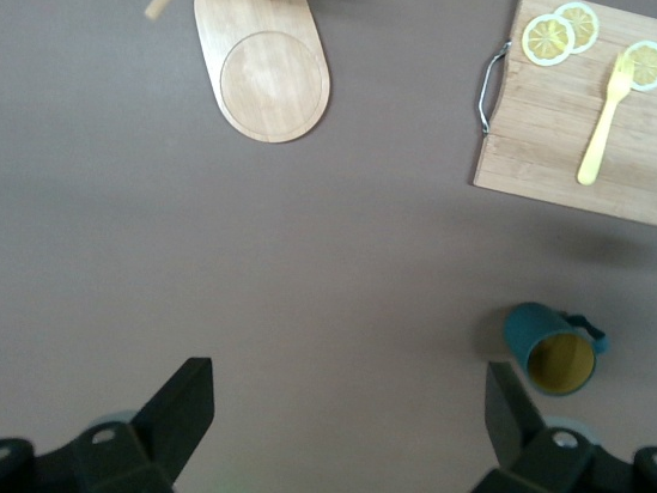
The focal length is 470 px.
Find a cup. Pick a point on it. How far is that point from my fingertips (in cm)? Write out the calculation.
Where the fingertips would meet: at (350, 386), depth ≈ 16.4 cm
Cup: at (552, 350), depth ≈ 57.9 cm
Forward = object depth − fingertip depth = 57.9 − 16.4 = 41.5 cm
Right of the fingertips ≈ 22.7 cm
Down from the fingertips ≈ 11.2 cm
Distance = √(forward² + right² + down²) = √(41.5² + 22.7² + 11.2²) = 48.6 cm
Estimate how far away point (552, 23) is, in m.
0.53
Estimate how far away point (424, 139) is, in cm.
57.3
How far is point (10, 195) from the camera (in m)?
0.56
